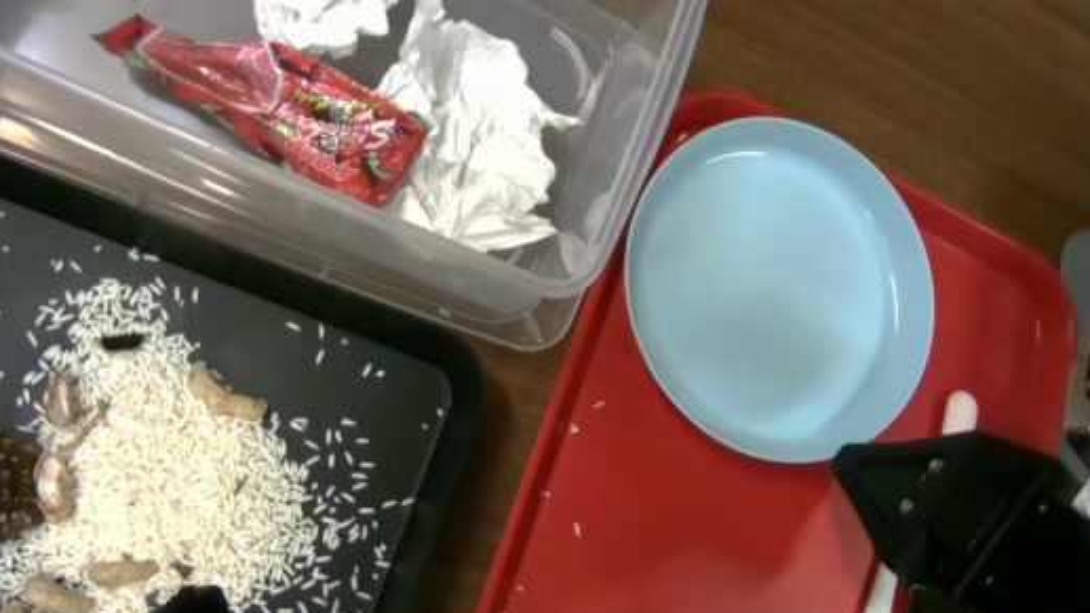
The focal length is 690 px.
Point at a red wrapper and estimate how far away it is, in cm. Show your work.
Location: (310, 119)
Opposite edges: (237, 132), (285, 46)
Apparent span = √((285 − 237)² + (132 − 46)²) = 98 px
Real span ≈ 4.5 cm
Depth = focal length × real span ÷ apparent span = 690 × 4.5 ÷ 98 = 31.7 cm
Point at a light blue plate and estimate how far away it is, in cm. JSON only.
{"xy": [779, 274], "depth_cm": 38.0}
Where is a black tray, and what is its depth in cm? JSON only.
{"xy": [414, 409], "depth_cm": 31.9}
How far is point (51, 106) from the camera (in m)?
0.26
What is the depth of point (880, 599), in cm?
37.0
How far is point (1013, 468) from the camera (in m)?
0.25
